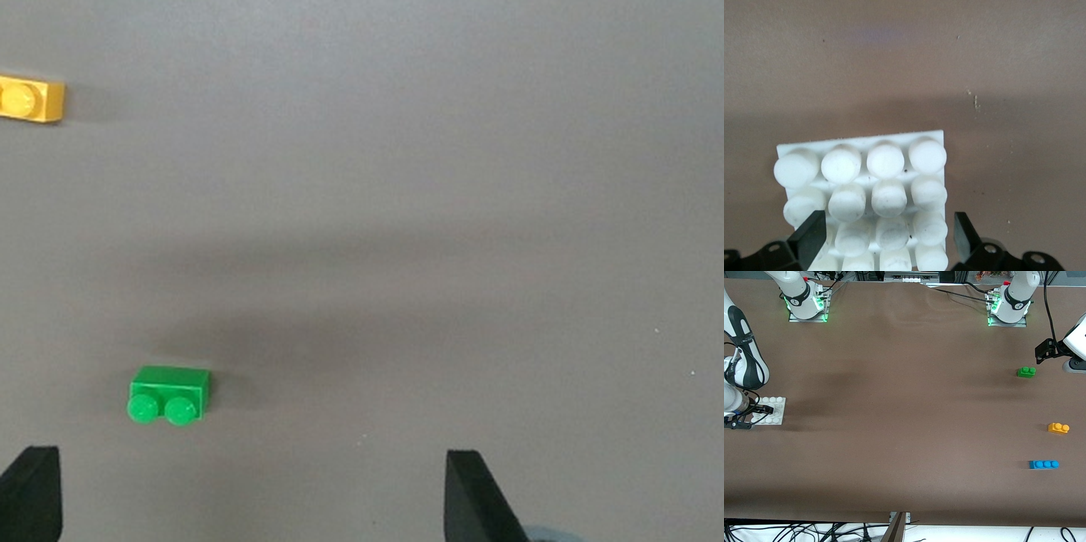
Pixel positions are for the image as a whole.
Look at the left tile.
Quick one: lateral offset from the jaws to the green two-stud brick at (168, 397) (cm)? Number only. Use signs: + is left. 10.0
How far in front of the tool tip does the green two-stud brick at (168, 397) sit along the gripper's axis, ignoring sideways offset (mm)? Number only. 379
